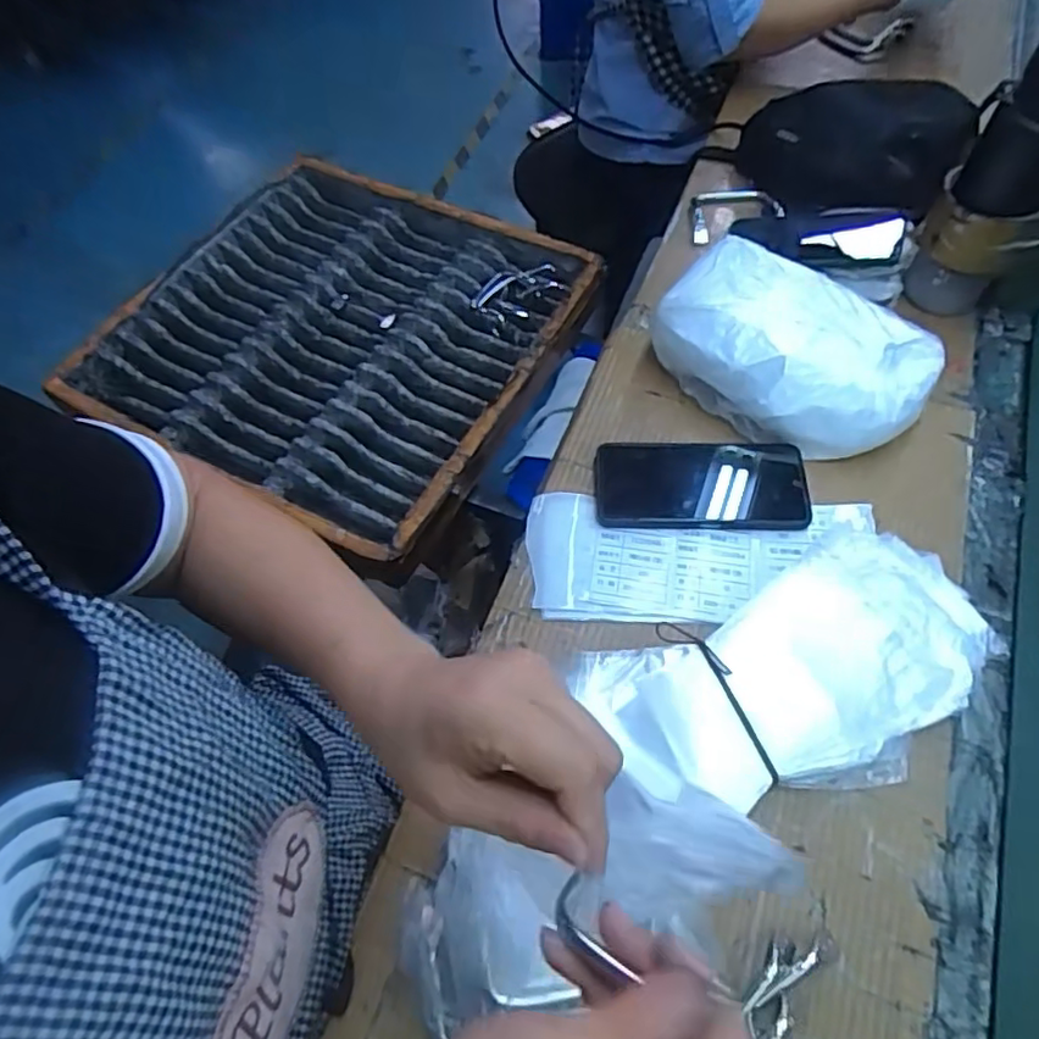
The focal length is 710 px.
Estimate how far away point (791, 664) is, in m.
0.467
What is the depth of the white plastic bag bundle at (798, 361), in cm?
59.7
